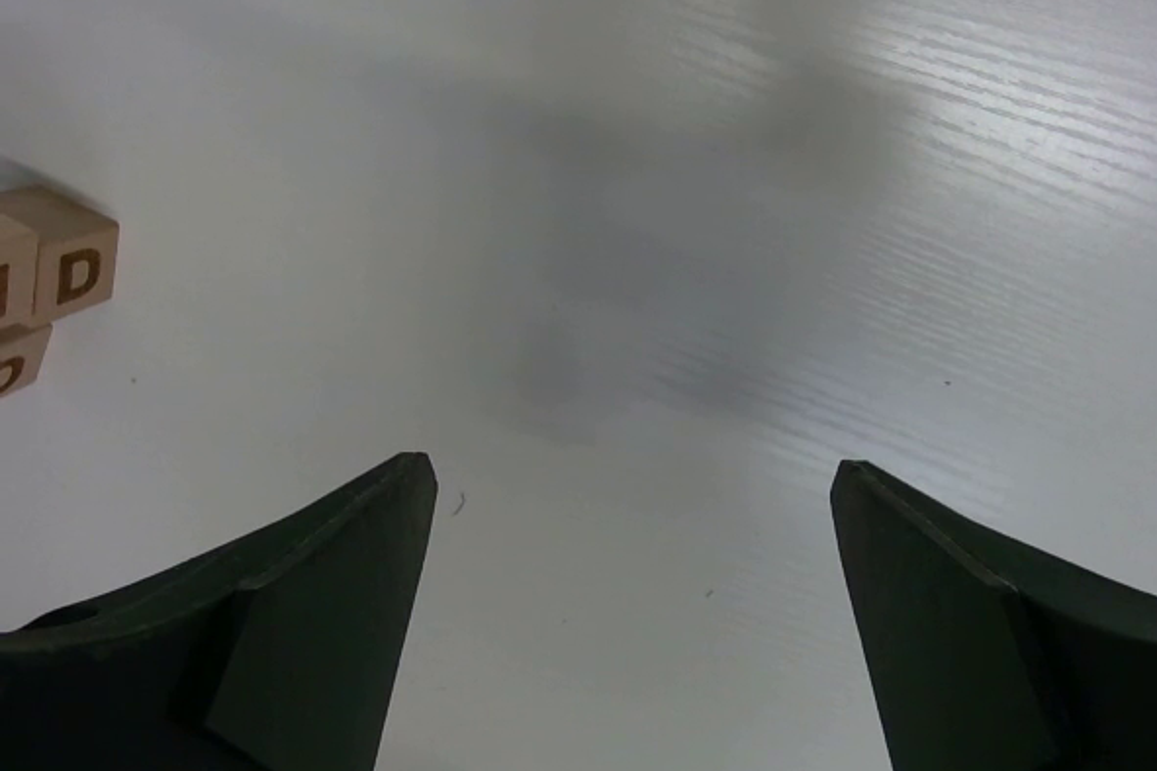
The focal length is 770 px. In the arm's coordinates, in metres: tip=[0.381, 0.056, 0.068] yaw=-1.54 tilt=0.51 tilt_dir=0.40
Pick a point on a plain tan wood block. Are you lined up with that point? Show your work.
Plain tan wood block: at (20, 245)
Spot straight below the gripper: (684, 336)
Error right in the image ≈ -0.186 m
Error up in the image ≈ 0.027 m
Image right, in the arm's axes = (cos(yaw), sin(yaw)) = (cos(-1.54), sin(-1.54)) = (0.031, -1.000)
Image up, in the arm's axes = (-sin(yaw), cos(yaw)) = (1.000, 0.031)
Move = error right * image right + error up * image up = -0.186 * (0.031, -1.000) + 0.027 * (1.000, 0.031) = (0.021, 0.187) m
Goal = tip + move = (0.381, 0.056) + (0.021, 0.187) = (0.402, 0.243) m
Length of the move = sqrt(0.021^2 + 0.187^2) = 0.188 m
Lined up (within 0.02 m)? 0.188 >= 0.02, so no
